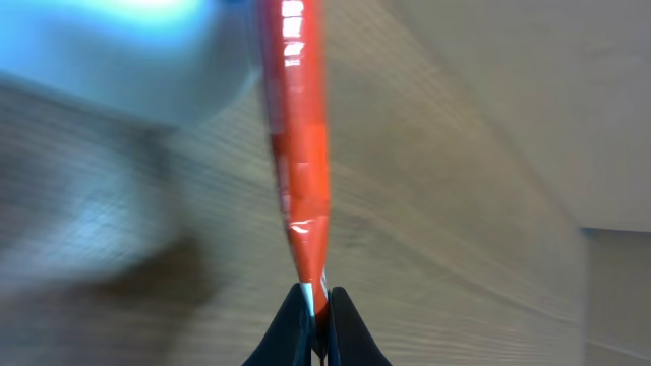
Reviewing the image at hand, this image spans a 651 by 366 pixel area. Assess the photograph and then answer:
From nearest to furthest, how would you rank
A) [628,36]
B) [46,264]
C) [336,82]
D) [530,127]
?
[46,264] < [336,82] < [628,36] < [530,127]

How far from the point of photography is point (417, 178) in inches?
9.67

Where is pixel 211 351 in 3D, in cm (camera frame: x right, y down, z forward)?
(-4.8, 7.2, 14.0)

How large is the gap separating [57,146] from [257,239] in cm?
8.5

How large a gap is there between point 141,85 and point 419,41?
0.21 metres

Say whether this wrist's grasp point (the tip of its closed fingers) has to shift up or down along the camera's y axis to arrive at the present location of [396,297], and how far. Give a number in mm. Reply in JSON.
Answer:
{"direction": "down", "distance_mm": 44}

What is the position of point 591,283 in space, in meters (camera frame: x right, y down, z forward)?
(0.495, 0.187, 0.601)

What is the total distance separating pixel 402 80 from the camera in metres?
0.24

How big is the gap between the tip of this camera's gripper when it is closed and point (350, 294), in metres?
0.11

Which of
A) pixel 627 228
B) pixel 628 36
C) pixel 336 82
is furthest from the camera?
pixel 627 228

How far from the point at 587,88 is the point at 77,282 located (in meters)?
0.38

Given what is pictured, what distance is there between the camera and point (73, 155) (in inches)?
4.39

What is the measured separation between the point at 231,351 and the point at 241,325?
11 mm

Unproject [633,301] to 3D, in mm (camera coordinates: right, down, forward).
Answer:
(539, 208, 568)

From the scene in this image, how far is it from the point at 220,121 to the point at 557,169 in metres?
0.45

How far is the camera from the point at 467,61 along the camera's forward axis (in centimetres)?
28.3

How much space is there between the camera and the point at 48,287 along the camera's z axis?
0.11 m

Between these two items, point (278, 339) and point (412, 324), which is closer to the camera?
point (278, 339)

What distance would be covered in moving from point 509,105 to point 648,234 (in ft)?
1.60

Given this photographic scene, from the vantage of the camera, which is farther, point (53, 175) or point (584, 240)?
point (584, 240)

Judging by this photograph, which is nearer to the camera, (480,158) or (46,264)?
(46,264)

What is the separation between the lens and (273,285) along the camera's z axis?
0.16 metres

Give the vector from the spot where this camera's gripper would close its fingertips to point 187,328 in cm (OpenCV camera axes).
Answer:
(-5.5, 2.5, 3.9)

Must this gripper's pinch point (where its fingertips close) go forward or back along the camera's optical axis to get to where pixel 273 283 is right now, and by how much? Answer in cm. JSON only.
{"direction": "forward", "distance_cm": 6.7}

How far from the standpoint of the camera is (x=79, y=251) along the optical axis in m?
0.11

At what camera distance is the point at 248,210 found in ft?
0.51

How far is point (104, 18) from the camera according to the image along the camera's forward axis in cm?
11.6
